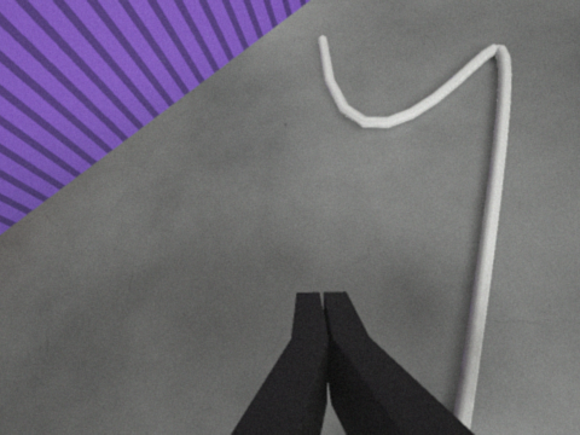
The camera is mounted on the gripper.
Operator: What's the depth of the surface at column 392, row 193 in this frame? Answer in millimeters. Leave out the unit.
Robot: 166
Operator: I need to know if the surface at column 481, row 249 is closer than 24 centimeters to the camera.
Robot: Yes
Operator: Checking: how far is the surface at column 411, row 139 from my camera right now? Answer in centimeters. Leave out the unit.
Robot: 17.6
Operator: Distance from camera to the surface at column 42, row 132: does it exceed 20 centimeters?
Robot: Yes
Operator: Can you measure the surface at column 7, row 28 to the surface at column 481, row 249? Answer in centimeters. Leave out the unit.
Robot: 55.0
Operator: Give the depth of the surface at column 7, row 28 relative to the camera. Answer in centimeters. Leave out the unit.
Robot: 42.7
